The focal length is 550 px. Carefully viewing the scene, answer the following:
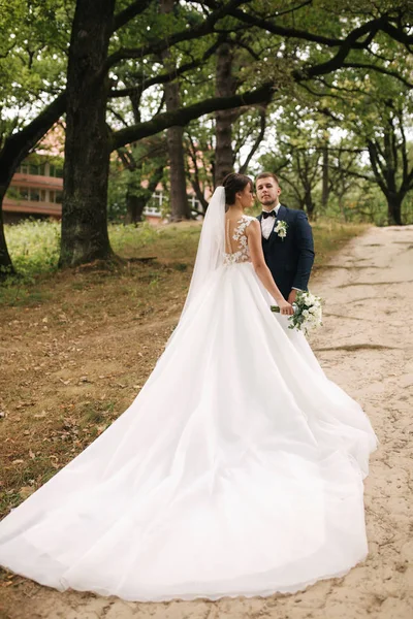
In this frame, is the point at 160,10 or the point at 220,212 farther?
the point at 160,10

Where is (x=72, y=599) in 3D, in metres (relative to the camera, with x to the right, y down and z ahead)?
(-0.78, 1.69, 3.20)

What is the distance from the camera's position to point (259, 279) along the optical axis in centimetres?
518

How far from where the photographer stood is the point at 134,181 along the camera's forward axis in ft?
91.9

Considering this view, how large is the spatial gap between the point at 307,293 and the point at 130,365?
347cm

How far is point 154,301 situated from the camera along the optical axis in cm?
1095

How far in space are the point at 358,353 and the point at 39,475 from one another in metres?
4.47

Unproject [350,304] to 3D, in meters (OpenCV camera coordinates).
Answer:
(2.60, -0.08, 9.94)

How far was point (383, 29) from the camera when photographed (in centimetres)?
1190

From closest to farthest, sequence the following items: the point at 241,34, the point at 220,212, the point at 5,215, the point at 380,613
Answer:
the point at 380,613
the point at 220,212
the point at 241,34
the point at 5,215

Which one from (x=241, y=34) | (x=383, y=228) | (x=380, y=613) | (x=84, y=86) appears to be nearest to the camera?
(x=380, y=613)

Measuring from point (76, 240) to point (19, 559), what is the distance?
968 centimetres

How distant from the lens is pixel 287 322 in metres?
5.49

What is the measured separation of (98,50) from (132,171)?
52.5 ft

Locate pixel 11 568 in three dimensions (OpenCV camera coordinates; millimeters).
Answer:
(-1209, 1613, 3420)

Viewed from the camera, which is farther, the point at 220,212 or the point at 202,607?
the point at 220,212

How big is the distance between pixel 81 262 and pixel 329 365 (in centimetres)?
710

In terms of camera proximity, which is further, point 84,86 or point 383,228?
point 383,228

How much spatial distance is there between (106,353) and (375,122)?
14.6 m

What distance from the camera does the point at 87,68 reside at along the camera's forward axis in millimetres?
12000

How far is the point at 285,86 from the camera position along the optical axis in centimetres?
1202

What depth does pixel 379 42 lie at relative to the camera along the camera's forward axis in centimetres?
1473

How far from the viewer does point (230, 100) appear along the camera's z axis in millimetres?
12992
